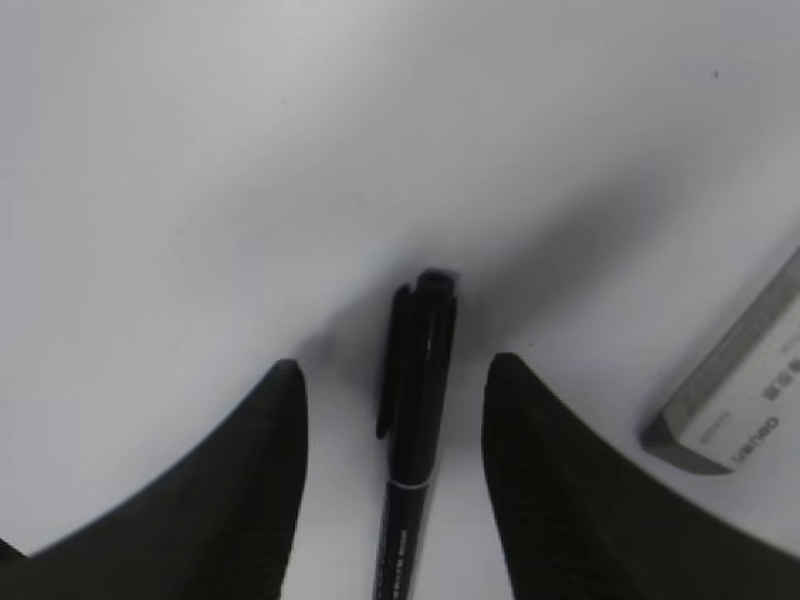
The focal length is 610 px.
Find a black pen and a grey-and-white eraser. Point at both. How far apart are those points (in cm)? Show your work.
Black pen: at (418, 413), depth ≈ 12.9 cm
Grey-and-white eraser: at (739, 389), depth ≈ 11.7 cm
Gap across the image ≈ 6.1 cm
Depth gap = 12.9 − 11.7 = 1.2 cm
Total distance = √(gap across the image² + depth gap²) = √(6.1² + 1.2²) = 6.2 cm
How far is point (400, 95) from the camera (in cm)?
11.1
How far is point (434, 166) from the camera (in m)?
0.12
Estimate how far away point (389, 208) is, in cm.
11.9
